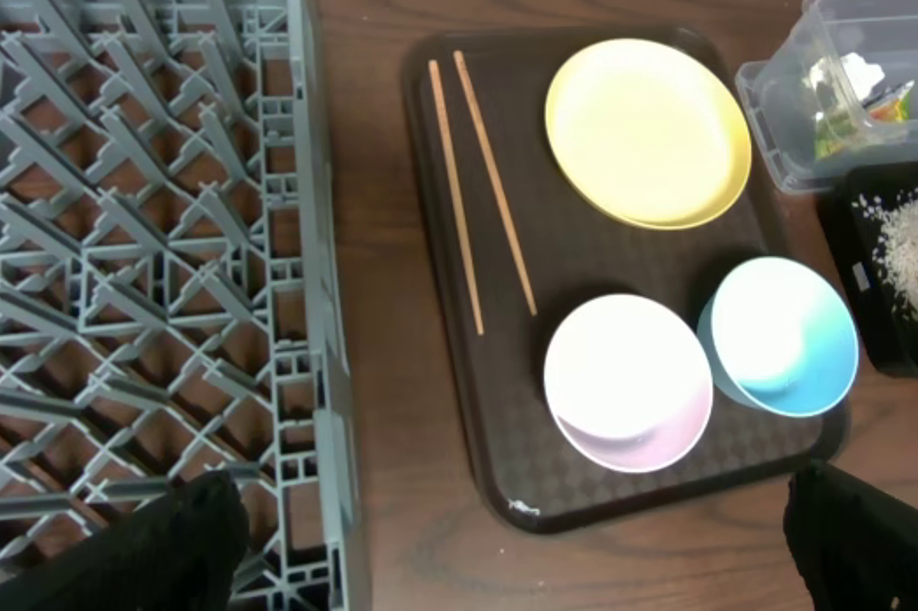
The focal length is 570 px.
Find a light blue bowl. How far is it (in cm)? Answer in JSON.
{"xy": [776, 332], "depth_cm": 45.7}
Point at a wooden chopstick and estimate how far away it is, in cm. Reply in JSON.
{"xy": [460, 64], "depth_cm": 48.4}
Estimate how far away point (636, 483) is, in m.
0.412
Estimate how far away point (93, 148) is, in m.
0.402
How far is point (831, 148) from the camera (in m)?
0.483
